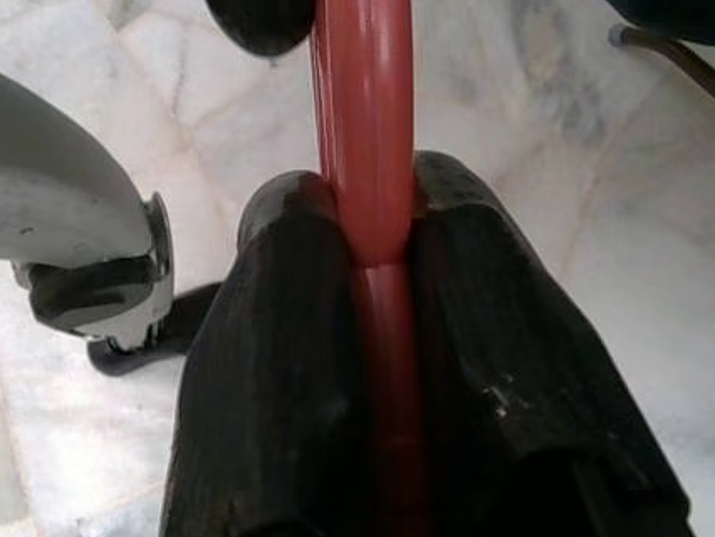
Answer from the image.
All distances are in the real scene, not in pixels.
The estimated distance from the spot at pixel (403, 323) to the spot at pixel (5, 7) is 0.944 metres.
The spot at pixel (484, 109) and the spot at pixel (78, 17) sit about 0.533 metres from each other.
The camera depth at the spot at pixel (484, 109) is 0.891 metres.
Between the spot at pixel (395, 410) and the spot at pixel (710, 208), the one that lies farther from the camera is the spot at pixel (710, 208).
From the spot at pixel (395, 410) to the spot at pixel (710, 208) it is 0.890 metres.
